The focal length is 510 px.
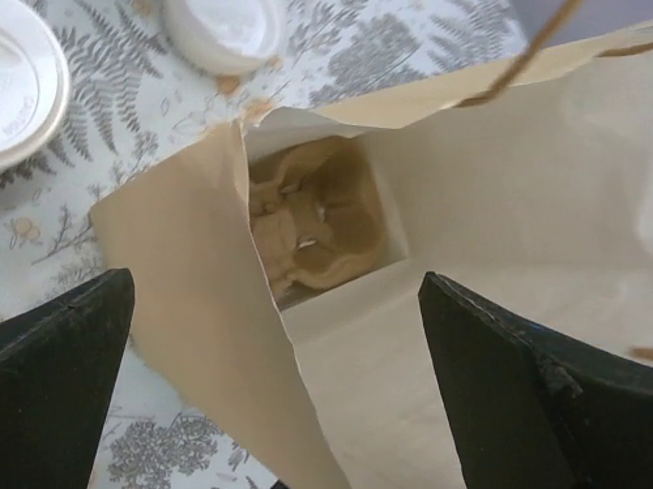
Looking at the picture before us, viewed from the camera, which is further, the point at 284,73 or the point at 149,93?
the point at 284,73

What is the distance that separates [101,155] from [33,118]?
0.127 m

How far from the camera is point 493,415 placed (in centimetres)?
10.3

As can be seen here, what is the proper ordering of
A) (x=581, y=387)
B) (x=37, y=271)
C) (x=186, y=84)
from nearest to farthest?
(x=581, y=387) → (x=37, y=271) → (x=186, y=84)

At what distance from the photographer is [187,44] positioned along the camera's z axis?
0.354m

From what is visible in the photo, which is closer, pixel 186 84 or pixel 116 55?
pixel 116 55

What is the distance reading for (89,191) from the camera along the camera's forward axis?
336 mm

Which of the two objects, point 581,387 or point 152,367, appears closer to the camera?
point 581,387

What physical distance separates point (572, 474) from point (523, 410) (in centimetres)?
1.6

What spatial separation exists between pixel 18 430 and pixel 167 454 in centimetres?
31.4

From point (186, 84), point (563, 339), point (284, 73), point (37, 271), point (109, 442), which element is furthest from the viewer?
point (284, 73)

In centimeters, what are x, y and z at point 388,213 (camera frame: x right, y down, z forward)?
(4.7, -2.4, 40.1)

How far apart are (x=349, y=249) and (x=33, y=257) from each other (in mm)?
225

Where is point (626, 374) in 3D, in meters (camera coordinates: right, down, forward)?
(0.044, 0.019, 0.080)

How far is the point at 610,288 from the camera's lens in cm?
26.5

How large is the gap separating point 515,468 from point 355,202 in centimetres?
32.4

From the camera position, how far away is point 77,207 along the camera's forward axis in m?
0.333

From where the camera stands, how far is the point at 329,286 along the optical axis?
0.377 metres

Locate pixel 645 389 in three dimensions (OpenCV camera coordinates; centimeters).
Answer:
(4.1, 1.9, 7.1)

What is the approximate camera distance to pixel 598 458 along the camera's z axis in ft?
0.231

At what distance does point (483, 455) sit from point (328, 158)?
1.023ft

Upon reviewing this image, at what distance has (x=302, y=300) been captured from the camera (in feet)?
1.192

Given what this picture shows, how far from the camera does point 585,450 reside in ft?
0.241
